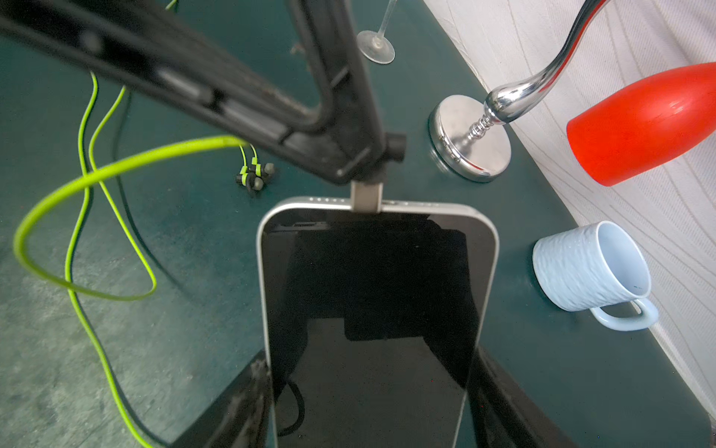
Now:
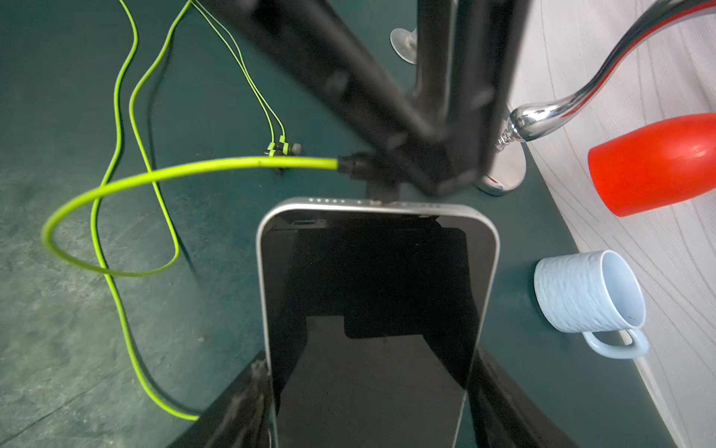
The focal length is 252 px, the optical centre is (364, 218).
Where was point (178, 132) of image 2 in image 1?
[148, 171]
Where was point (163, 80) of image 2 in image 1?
[128, 122]
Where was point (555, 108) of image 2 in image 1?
[527, 86]
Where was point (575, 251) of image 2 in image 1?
[574, 226]
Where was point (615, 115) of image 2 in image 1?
[594, 82]
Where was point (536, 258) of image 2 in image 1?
[533, 239]
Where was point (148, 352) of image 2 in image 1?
[136, 398]
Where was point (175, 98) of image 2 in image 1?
[142, 137]
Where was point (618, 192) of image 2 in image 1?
[601, 160]
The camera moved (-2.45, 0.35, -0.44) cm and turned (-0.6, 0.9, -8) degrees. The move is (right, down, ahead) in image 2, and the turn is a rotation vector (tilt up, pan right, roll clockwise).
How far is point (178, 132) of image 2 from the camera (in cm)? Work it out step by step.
In image 1: (148, 171)
Lens distortion: small
With the camera's turn undone = (148, 171) rotated by (0.6, -0.9, 8) degrees = (149, 137)
Disparity in x = 149 - 178 = -29 px
Pixels from centre = 149 - 364 = -215 px
Depth = (focal length * move right - pixels from centre * move ahead) / disparity = (252 * (-2.45) - (-215) * (-0.44)) / (-29) = (-617.4 - 94.6) / (-29) = -712 / (-29) = 24.6 cm
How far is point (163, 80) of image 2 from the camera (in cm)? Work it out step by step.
In image 1: (128, 122)
Lens distortion: small, but non-square pixels can throw off triangulation
Depth by eye ≈ 25.0 cm
